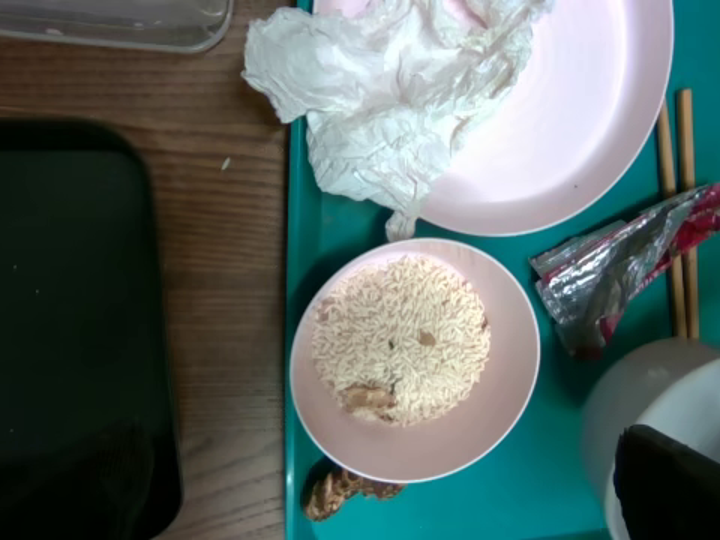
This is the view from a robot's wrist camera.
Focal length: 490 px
### How far is the point at (374, 32) from the point at (57, 381)? Measure in millimetres. Roughly is fine. Tell me briefly.
About 226 millimeters.

### how about the point at (57, 381), is it farther than 400 millimeters from the camera
No.

### Does the point at (483, 494) sit beyond the 170 millimeters mark from the camera?
Yes.

### how much deeper in the frame is the point at (197, 486) than the point at (399, 227)
Measure in millimetres. Roughly is fine. Tell me briefly.
38 millimeters more distance.

### In this image, is the point at (326, 357) over 100 millimeters away from the camera?
Yes.

### Judge whether the point at (374, 32) lies more than 120 millimeters away from the camera.
Yes.

